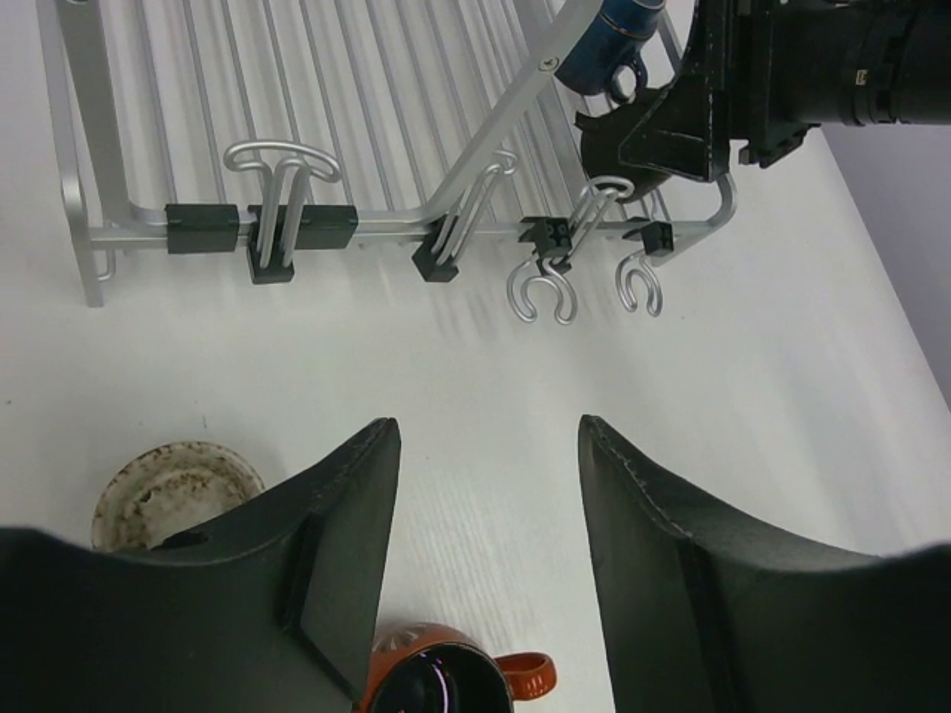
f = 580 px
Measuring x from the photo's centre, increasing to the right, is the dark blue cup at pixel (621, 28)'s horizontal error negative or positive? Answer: Positive.
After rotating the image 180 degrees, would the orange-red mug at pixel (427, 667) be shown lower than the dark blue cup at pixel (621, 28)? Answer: No.
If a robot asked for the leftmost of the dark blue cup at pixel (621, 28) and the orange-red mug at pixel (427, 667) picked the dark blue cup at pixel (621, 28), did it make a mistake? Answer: Yes.
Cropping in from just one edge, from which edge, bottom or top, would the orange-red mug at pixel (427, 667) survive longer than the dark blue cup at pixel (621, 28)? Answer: Top.
